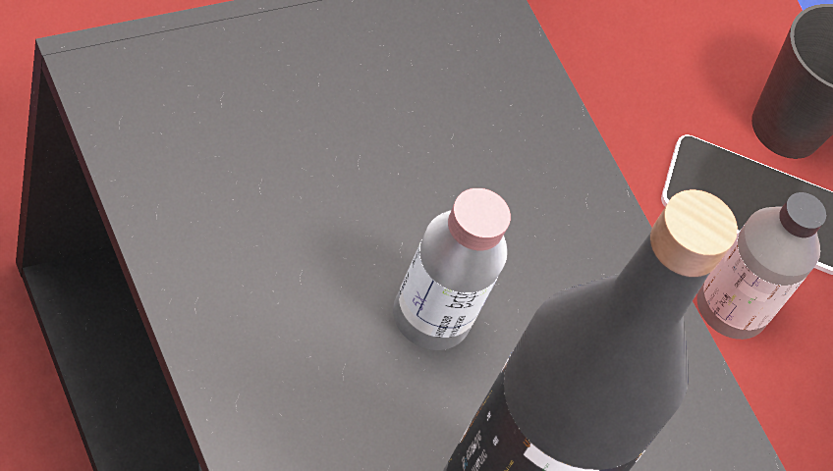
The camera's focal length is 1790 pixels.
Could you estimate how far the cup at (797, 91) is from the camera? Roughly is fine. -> The estimated depth of the cup at (797, 91) from the camera is 140 centimeters.
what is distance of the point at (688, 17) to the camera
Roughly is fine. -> The camera sees the point at (688, 17) at a depth of 153 centimeters.
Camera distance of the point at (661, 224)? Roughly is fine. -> Looking through the camera, the point at (661, 224) is about 70 centimeters away.
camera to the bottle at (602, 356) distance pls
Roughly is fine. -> The z-distance from the camera to the bottle at (602, 356) is 76 centimeters.
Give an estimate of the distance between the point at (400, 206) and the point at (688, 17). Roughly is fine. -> distance from the point at (400, 206) to the point at (688, 17) is roughly 57 centimeters
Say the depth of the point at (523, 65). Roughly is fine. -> From the viewpoint of this photo, the point at (523, 65) is 112 centimeters away.
